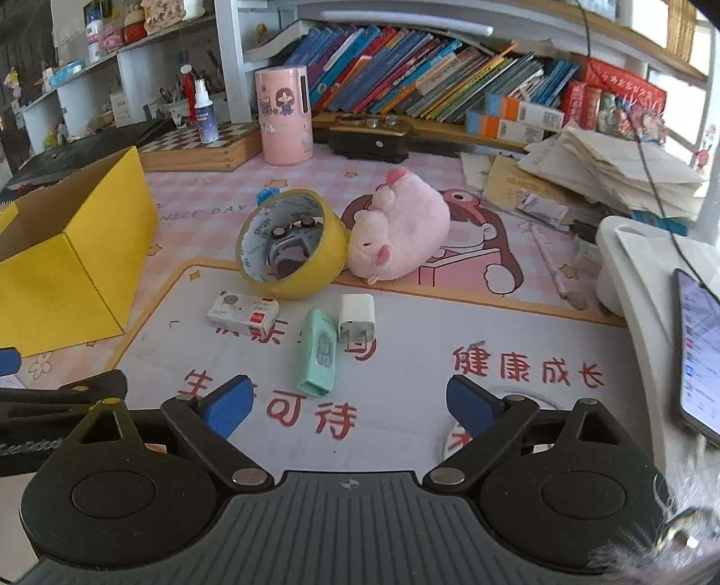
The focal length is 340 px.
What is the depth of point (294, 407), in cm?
22.1
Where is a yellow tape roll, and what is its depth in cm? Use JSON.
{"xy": [286, 208], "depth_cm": 28.6}
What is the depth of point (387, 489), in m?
0.053
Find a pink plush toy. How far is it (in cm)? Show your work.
Pixel: (403, 228)
Edge pixels: (367, 210), (428, 258)
Size in pixels = √((428 − 367)² + (258 − 210)²) = 78 px
True size ≈ 6.6 cm
Distance from the camera = focal length × true size / size in pixels = 340 × 6.6 / 78 = 28.8 cm
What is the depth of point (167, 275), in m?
0.326
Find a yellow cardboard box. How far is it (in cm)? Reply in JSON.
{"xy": [76, 238], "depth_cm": 20.0}
